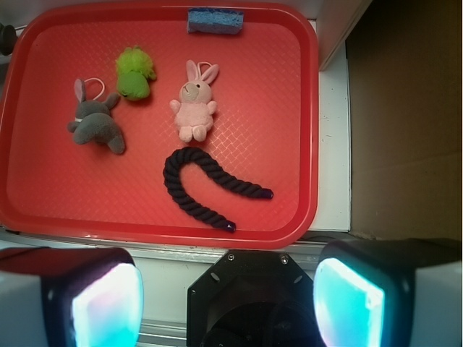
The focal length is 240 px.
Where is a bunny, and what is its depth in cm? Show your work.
Location: (194, 110)
Edge pixels: (179, 100), (216, 106)
Apparent size = √((216 − 179)² + (106 − 100)²) = 37 px
Real size ≈ 4.2 cm
Distance = focal length × real size ÷ apparent size = 240 × 4.2 ÷ 37 = 27.2 cm
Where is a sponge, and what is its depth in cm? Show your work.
Location: (215, 20)
Edge pixels: (187, 19), (242, 22)
Apparent size = √((242 − 187)² + (22 − 19)²) = 55 px
Real size ≈ 6.8 cm
Distance = focal length × real size ÷ apparent size = 240 × 6.8 ÷ 55 = 29.7 cm
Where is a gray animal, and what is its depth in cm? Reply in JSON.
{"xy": [95, 121], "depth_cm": 25.4}
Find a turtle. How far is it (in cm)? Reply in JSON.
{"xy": [134, 74], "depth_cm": 26.9}
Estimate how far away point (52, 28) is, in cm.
31.5
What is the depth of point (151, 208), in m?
0.29
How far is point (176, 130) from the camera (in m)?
0.29
